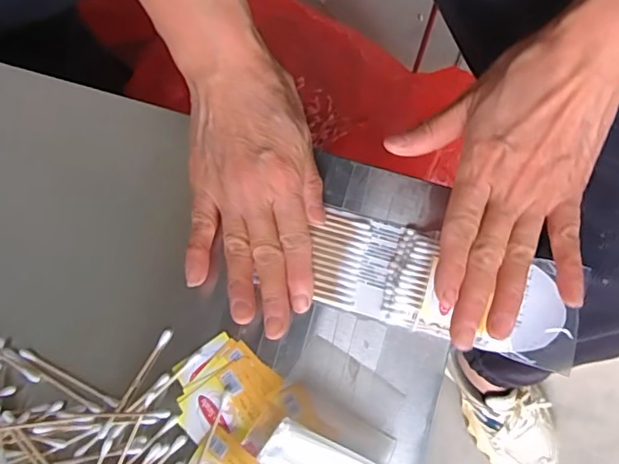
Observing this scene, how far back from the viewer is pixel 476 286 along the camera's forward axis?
28.8 centimetres

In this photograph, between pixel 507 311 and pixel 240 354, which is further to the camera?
pixel 240 354

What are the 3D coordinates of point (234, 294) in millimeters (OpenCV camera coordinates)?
(-45, 37, 326)

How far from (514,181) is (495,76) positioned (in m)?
0.059

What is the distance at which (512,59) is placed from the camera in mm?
290

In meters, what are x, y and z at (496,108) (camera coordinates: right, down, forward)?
(0.101, -0.067, 0.289)

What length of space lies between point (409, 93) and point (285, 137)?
1.553 feet

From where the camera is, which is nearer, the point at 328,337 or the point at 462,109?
the point at 462,109

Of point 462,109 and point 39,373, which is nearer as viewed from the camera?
point 462,109

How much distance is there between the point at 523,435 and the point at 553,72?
556 millimetres

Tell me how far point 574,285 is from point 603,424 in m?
0.605

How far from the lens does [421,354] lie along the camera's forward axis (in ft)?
1.096

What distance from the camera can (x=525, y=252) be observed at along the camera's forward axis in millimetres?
293

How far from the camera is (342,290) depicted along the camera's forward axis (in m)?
0.344

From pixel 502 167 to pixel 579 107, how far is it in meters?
0.049

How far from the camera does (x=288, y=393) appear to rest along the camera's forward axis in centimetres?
34.0

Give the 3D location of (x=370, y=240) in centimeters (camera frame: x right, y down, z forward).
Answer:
(3.9, 0.6, 34.9)

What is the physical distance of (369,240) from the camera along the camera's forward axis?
1.146 feet

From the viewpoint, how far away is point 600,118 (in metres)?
0.284

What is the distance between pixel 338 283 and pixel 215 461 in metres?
0.128

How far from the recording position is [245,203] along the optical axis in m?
0.328
